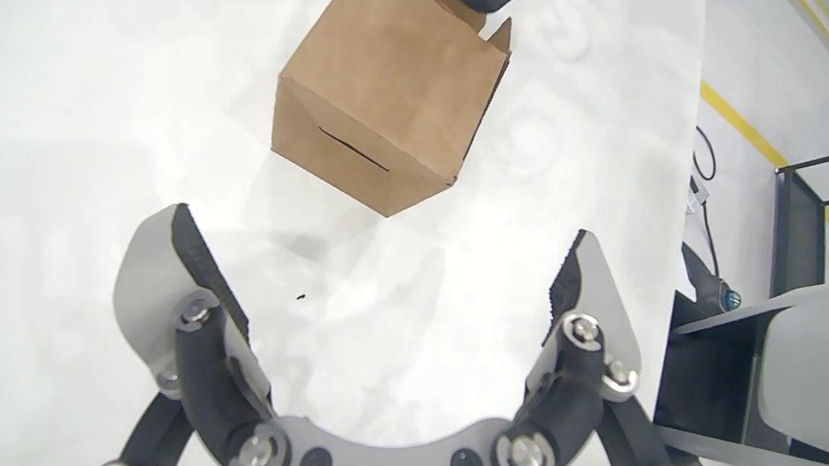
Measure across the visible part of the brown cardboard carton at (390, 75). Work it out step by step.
True size ≈ 8.0 cm
Edges: (311, 29), (477, 127)
Apparent size = √((477 − 311)² + (127 − 29)²) = 193 px
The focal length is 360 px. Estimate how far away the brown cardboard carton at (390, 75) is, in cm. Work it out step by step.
Distance from the camera = focal length × true size / apparent size = 360 × 8.0 / 193 = 14.9 cm
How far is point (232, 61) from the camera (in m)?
0.203
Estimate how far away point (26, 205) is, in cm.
15.4
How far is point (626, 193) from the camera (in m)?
0.320
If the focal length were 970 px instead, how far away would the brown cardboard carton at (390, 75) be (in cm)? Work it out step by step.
Distance from the camera = focal length × true size / apparent size = 970 × 8.0 / 193 = 40.2 cm
